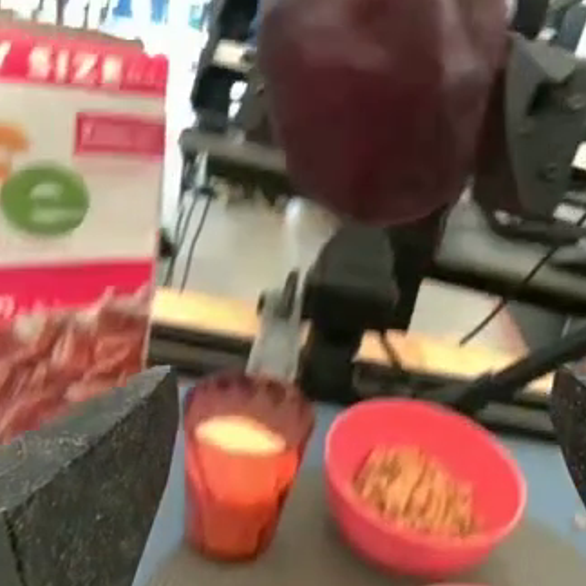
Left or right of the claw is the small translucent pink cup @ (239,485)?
Left
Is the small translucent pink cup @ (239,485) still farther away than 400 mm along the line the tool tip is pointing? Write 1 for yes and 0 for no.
0
